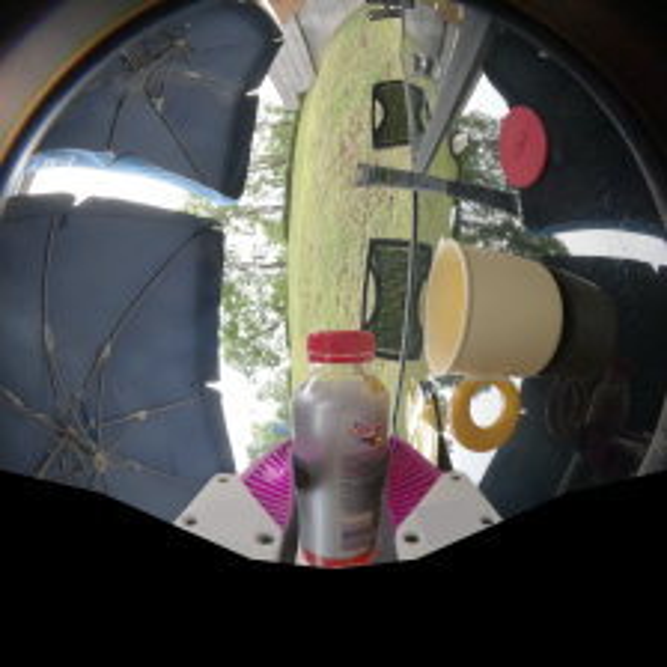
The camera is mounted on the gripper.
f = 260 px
Could you work out the distance between the spot at pixel <233, 314> and the spot at pixel <406, 332> in m? No need to be exact. Reply in plain English.
Answer: I'd say 5.51 metres.
Could you work out the distance between the spot at pixel <460, 254> and the spot at pixel <427, 123> in m? No need to be exact. Reply in plain English.
Answer: I'd say 0.56 metres.
Could you work out the distance between the spot at pixel <198, 489> and the spot at pixel <433, 326> in m? No need to be exact. Reply in plain English.
Answer: I'd say 2.59 metres.
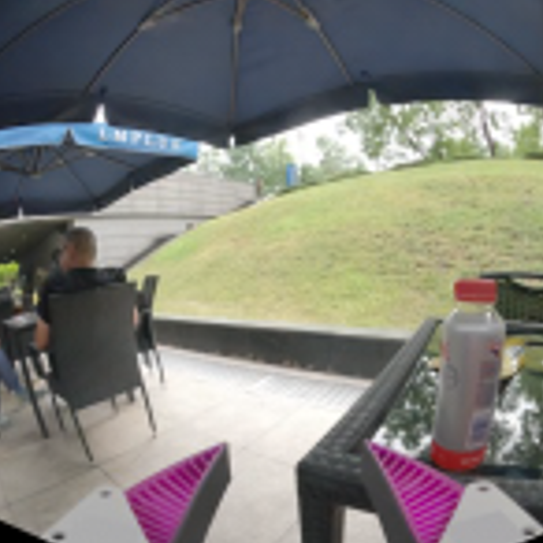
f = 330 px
Could you work out the distance between the spot at pixel <172, 184> and the spot at pixel <180, 366> in m? No need to be exact. Reply in plain English.
Answer: I'd say 5.18 metres.
Could you work out the distance between the spot at pixel <146, 336> and the spot at pixel <65, 198> in m? No need to be exact. Reply in plain English.
Answer: I'd say 2.91 metres.
Could you work out the distance between the spot at pixel <150, 61> and the spot at pixel <154, 79> in m? No need to be exact. Reply in plain English.
Answer: I'd say 0.19 metres.
